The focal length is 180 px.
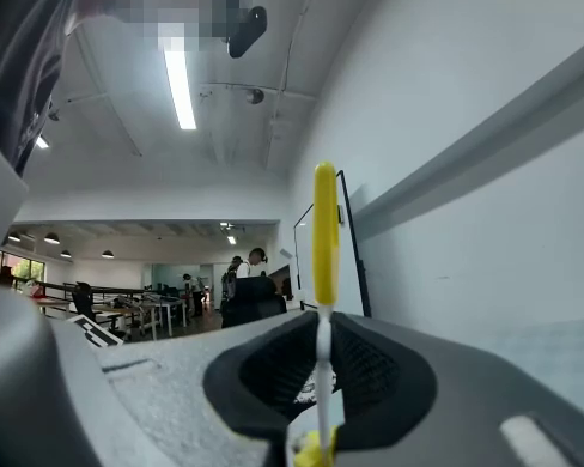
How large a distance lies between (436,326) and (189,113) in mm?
2913

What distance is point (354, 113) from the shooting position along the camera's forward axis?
46.40 inches

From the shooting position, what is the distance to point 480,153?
48.1 centimetres

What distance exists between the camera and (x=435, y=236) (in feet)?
2.484

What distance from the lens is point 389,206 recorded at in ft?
3.585

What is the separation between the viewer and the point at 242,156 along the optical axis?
10.608ft

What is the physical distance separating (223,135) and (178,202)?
4.410 feet

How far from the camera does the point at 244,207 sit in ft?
10.388

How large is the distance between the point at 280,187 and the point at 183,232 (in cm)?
418.1

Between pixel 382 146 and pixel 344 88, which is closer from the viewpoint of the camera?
pixel 382 146

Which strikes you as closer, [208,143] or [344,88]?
[344,88]

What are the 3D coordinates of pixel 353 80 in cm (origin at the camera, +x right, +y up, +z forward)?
(46.2, 126.6, 115.4)

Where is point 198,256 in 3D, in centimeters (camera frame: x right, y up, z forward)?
(-304.2, -75.8, 569.1)

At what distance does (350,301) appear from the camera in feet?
3.396

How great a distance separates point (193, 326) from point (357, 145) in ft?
18.411

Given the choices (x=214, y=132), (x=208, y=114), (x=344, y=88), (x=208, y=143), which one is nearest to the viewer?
(x=344, y=88)

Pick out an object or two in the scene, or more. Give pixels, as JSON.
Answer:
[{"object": "ceiling strip", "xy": [177, 80]}]

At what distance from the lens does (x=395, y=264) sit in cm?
104.8
